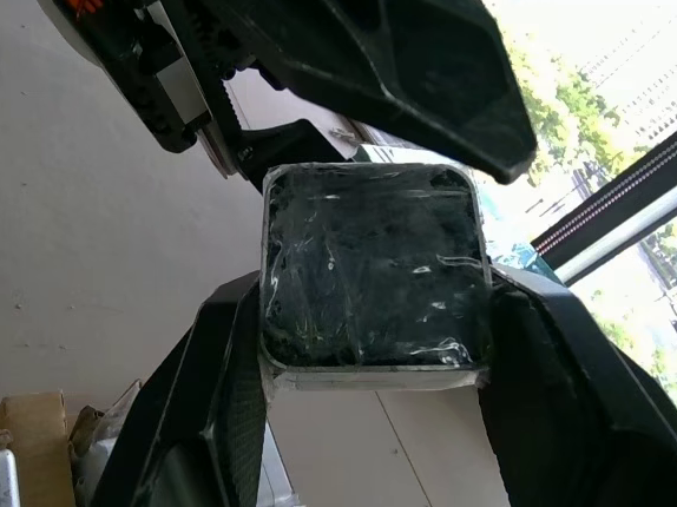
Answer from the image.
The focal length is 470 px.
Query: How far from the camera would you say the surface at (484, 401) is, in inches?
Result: 3.4 inches
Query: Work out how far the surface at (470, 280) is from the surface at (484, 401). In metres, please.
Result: 0.023 metres
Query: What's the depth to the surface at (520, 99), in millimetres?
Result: 66 millimetres
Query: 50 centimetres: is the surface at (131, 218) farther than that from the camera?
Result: No
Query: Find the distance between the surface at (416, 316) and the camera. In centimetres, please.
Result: 8.1 centimetres
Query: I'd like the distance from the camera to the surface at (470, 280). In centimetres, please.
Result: 8.5 centimetres
